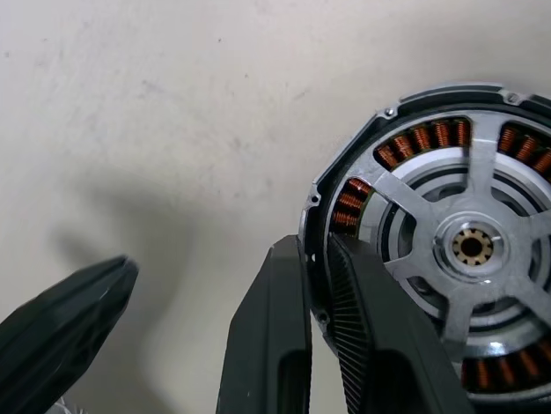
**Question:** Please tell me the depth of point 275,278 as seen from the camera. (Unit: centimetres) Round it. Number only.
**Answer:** 7

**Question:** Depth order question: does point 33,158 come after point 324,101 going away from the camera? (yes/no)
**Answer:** yes

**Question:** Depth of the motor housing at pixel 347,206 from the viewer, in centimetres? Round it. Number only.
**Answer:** 10

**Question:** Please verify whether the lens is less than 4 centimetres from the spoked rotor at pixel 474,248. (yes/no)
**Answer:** no

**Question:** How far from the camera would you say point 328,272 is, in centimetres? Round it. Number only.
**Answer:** 10

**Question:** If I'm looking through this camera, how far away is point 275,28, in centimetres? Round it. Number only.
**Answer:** 16

